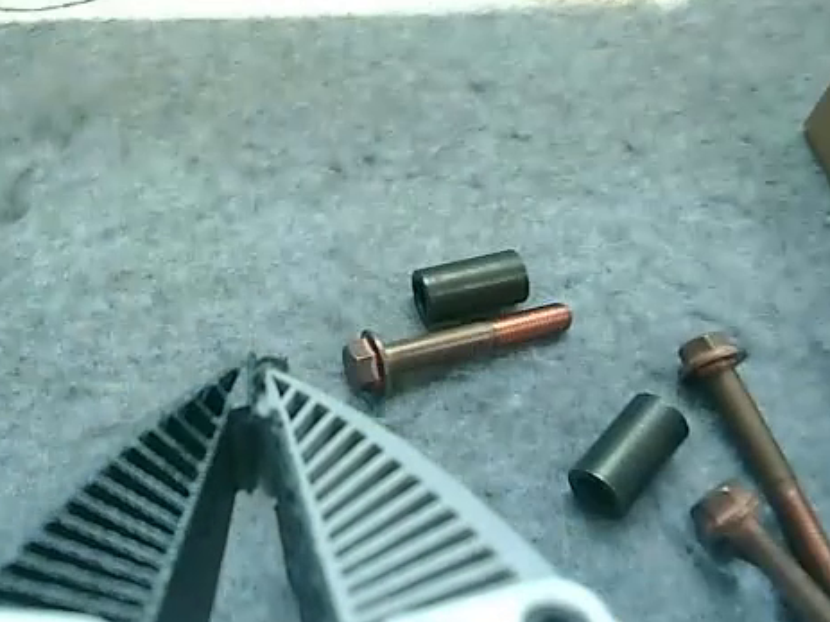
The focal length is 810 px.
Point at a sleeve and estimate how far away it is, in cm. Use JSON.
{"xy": [470, 285], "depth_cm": 25.6}
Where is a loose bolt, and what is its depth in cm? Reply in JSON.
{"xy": [452, 343], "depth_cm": 25.0}
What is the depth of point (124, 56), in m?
0.343
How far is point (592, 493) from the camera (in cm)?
23.1
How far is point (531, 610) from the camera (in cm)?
7.8
